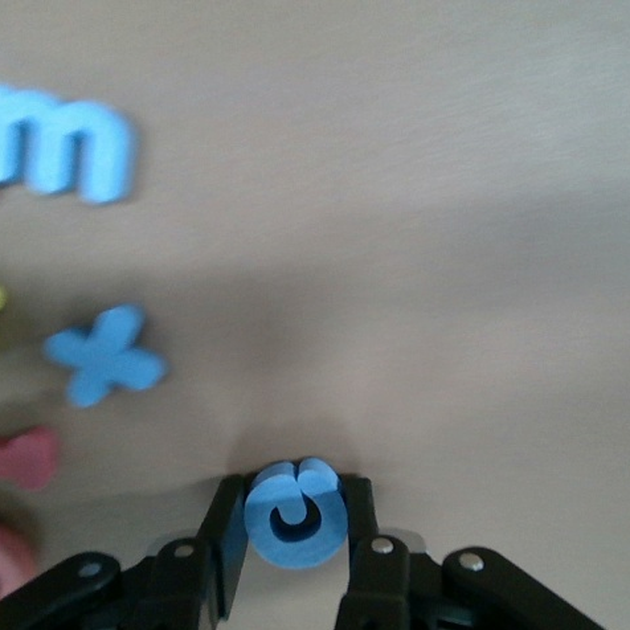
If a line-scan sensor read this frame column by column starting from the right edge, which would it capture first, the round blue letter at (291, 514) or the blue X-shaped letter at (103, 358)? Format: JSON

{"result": "the round blue letter"}

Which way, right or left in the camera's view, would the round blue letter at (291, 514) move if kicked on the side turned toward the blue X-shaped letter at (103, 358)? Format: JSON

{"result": "right"}

